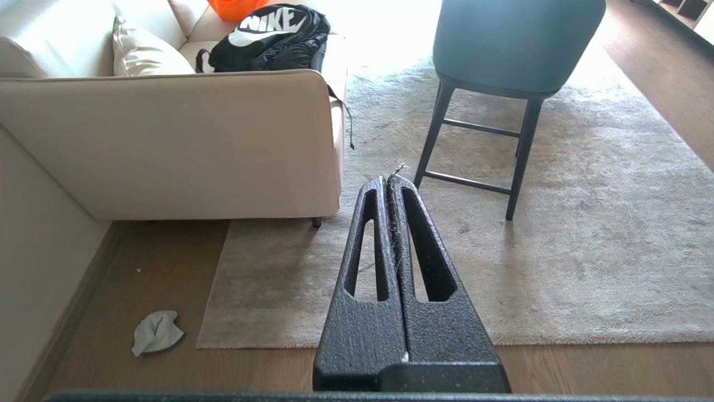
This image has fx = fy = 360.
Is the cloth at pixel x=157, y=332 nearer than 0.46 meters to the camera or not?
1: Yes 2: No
2
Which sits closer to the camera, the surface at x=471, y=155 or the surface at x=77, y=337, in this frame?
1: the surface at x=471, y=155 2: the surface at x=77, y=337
2
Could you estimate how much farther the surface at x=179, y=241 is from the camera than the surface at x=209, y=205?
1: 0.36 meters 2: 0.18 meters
2
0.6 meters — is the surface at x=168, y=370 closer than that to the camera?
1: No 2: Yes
1
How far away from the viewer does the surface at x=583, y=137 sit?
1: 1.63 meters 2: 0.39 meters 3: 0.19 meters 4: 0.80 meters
1
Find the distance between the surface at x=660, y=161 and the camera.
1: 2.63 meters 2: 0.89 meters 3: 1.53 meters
3
